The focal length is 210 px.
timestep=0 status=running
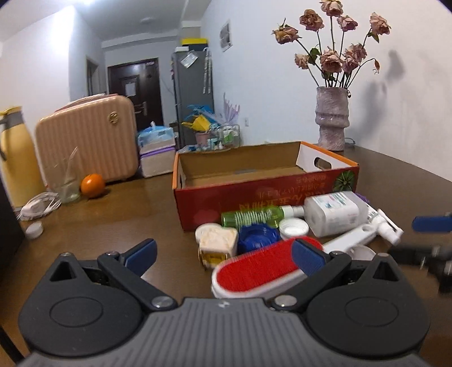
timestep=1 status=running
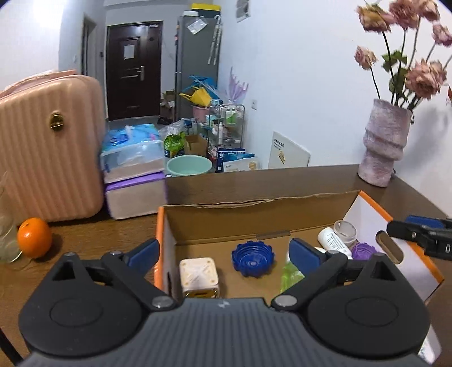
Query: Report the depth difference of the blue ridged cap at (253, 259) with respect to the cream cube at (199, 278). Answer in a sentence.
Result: The camera's distance to the blue ridged cap at (253, 259) is greater than its distance to the cream cube at (199, 278) by 4.3 centimetres.
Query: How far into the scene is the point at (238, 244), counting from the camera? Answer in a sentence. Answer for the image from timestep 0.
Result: Looking through the camera, the point at (238, 244) is about 24.5 centimetres away.
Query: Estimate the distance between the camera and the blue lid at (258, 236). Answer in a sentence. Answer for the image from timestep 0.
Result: Measured from the camera, the blue lid at (258, 236) is 25.8 centimetres away.
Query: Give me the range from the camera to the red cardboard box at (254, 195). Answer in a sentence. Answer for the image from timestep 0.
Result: The camera sees the red cardboard box at (254, 195) at a depth of 30.6 centimetres.
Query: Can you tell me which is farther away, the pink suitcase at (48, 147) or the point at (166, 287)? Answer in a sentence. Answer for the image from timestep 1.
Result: When the pink suitcase at (48, 147) and the point at (166, 287) are compared by camera distance, the farther is the pink suitcase at (48, 147).
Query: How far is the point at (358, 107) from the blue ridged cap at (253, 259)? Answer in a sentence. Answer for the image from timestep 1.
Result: The distance of the point at (358, 107) from the blue ridged cap at (253, 259) is about 85.2 centimetres.
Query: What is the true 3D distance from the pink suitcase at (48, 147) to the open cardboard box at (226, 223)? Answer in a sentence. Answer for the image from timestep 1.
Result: The direct distance between the pink suitcase at (48, 147) and the open cardboard box at (226, 223) works out to 27.7 centimetres.
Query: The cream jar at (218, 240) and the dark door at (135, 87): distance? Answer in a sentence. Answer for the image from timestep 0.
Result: In the real scene, the cream jar at (218, 240) and the dark door at (135, 87) are separated by 472.1 centimetres, point to point.
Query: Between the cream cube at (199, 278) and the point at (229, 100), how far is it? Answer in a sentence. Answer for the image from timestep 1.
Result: The direct distance between the point at (229, 100) and the cream cube at (199, 278) works out to 227.7 centimetres.
